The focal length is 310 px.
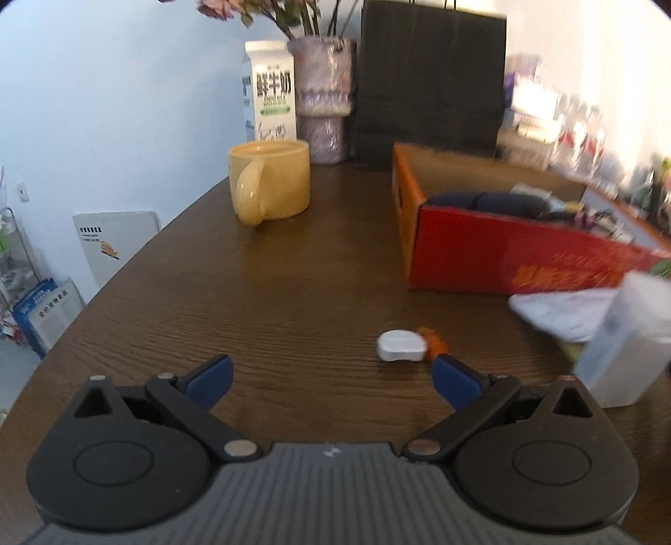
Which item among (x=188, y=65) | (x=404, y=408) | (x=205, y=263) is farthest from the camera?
(x=188, y=65)

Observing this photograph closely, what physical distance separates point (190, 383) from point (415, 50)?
0.564 metres

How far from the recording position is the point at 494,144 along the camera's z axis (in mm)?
475

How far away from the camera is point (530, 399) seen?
0.252 ft

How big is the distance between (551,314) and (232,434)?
22.4 cm

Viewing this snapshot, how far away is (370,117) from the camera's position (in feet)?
1.626

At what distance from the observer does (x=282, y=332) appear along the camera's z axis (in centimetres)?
20.8

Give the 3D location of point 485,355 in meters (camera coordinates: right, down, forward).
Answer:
(0.103, 0.051, 0.189)

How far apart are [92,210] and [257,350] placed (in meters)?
1.017

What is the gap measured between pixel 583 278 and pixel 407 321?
17.5 centimetres

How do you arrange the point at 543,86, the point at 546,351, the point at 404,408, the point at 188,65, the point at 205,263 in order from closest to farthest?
the point at 404,408 → the point at 546,351 → the point at 205,263 → the point at 543,86 → the point at 188,65

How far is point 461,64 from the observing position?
0.410m

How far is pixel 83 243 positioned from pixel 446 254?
122.9 centimetres

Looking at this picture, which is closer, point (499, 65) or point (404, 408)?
point (404, 408)

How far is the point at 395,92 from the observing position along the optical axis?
463mm

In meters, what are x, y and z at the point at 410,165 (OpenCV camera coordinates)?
(0.106, -0.157, 0.402)

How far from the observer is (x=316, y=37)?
0.407 metres

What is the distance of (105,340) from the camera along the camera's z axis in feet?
0.623

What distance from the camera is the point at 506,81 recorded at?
0.404 metres

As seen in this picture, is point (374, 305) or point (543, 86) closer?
point (374, 305)

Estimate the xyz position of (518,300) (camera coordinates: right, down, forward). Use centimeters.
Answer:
(14.9, 1.7, 22.1)

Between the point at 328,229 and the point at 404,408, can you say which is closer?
the point at 404,408

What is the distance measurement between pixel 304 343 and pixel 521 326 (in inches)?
6.50
